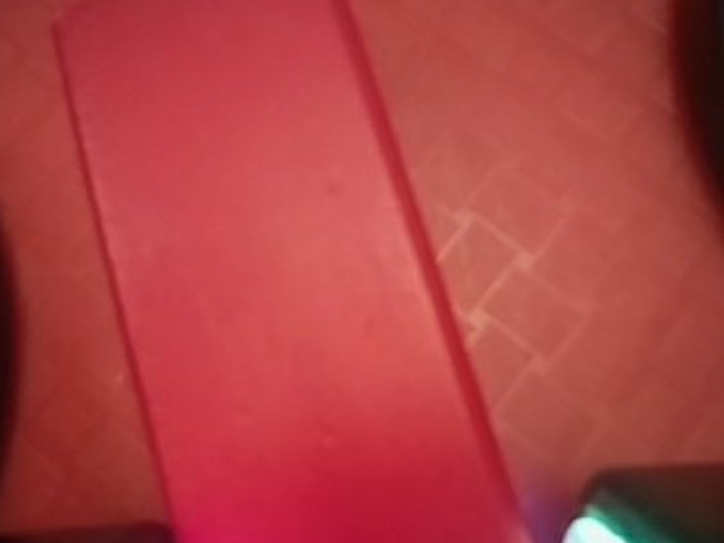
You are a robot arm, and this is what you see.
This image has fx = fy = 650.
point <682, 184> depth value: 7 centimetres
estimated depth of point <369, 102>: 6 centimetres
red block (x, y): <319, 411>
